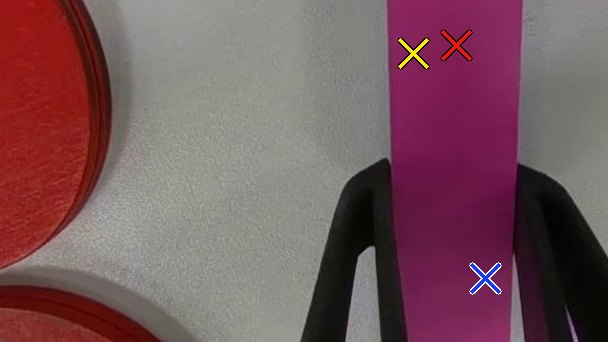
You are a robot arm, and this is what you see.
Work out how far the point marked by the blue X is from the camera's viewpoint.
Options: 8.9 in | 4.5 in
4.5 in
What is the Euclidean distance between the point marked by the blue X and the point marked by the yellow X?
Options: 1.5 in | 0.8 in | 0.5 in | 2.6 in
1.5 in
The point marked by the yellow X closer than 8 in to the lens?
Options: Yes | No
Yes
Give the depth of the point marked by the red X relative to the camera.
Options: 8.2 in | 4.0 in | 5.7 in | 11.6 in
4.0 in
